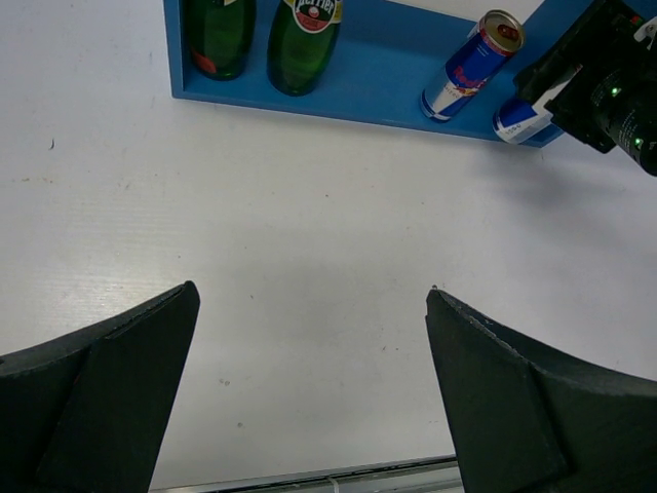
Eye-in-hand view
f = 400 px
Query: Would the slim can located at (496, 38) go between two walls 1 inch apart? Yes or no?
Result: no
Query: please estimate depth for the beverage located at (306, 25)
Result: 14.4 inches
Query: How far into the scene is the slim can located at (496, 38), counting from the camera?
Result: 15.6 inches
